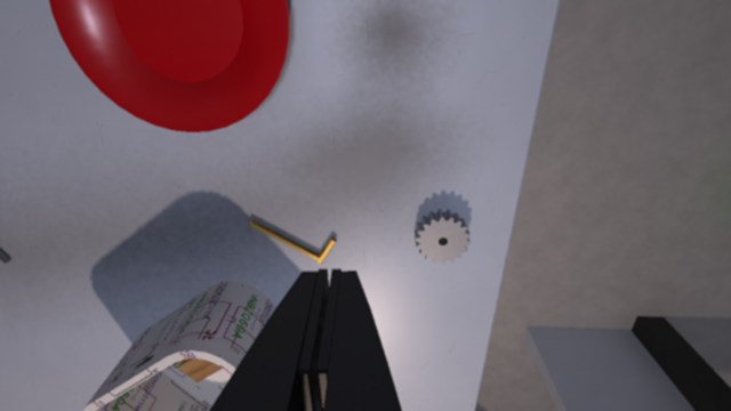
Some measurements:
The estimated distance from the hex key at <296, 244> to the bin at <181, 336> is 12 cm.
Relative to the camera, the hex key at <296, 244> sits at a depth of 34 cm.
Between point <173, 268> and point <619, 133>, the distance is 133 cm.
